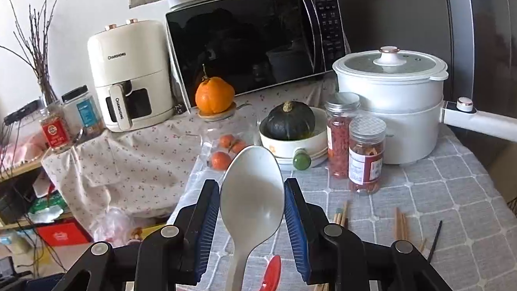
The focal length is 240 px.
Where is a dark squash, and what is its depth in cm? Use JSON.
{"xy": [290, 120], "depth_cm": 44.8}
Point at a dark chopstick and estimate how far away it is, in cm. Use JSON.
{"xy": [433, 247], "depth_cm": 21.8}
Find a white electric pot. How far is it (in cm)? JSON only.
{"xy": [398, 87], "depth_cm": 31.5}
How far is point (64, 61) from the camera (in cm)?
68.6
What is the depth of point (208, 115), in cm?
47.5
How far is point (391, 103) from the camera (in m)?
0.33
